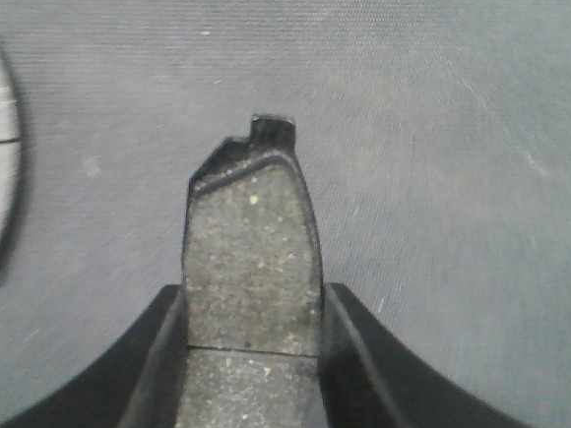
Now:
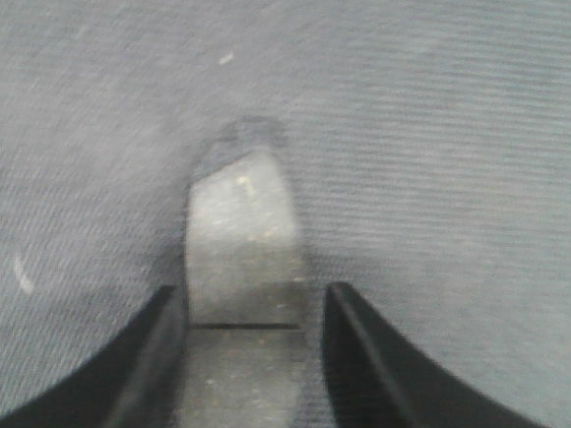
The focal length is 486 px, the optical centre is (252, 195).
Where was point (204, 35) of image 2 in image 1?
[191, 21]
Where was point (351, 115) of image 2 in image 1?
[282, 58]
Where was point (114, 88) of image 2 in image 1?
[141, 53]
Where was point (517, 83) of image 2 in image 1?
[379, 32]
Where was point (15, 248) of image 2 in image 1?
[88, 148]
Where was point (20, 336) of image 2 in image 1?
[93, 201]
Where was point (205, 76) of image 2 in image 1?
[193, 43]
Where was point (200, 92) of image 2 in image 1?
[191, 52]
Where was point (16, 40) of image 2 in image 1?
[85, 32]
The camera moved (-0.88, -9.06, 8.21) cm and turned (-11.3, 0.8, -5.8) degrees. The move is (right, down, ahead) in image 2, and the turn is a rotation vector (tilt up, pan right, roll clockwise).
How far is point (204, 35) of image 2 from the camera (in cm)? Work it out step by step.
Match in image 1: (191, 21)
Lens distortion: small
With the camera's turn undone = (191, 21) rotated by (11.3, -0.8, 5.8) degrees = (203, -104)
Shift in y = -104 − 35 = -139 px
Pixels from centre = -104 − 195 = -299 px
Depth = (focal length × move down − pixels from centre × move ahead) ÷ shift = (486 × (-9.06) − (-299) × 8.21) ÷ (-139) = (-4403.16 − (-2454.79)) ÷ (-139) = -1948.37 ÷ (-139) = 14.0 cm
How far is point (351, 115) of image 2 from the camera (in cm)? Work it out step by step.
Match in image 1: (282, 58)
Lens distortion: small
With the camera's turn undone = (282, 58) rotated by (11.3, -0.8, 5.8) degrees = (297, -49)
Shift in y = -49 − 115 = -164 px
Pixels from centre = -49 − 195 = -244 px
Depth = (focal length × move down − pixels from centre × move ahead) ÷ shift = (486 × (-9.06) − (-244) × 8.21) ÷ (-164) = (-4403.16 − (-2003.24)) ÷ (-164) = -2399.92 ÷ (-164) = 14.6 cm
